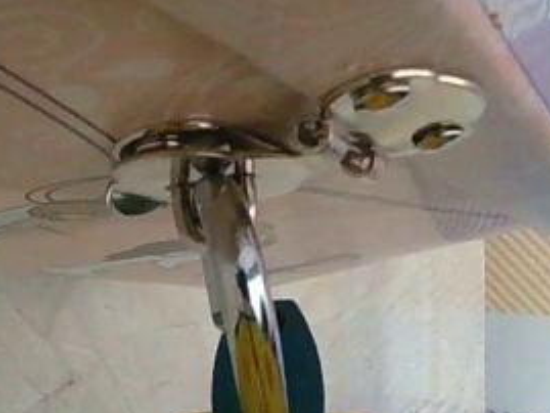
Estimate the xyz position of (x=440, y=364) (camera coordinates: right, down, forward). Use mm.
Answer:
(108, 103, 531)

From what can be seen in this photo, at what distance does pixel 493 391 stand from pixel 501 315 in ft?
0.222

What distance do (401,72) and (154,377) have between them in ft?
0.612

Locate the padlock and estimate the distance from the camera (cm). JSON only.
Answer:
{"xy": [266, 391], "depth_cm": 7.9}

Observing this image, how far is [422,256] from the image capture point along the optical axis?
1.602 ft

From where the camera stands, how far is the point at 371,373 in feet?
1.354

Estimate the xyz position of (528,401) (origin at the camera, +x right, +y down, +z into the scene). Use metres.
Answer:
(0.217, 0.167, 0.695)

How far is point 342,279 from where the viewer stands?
14.81 inches

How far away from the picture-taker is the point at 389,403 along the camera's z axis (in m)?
0.437

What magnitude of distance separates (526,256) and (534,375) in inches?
4.00

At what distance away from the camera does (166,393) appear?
24.9cm

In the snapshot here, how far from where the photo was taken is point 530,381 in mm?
692

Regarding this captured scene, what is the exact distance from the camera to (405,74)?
74mm

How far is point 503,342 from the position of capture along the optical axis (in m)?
0.698
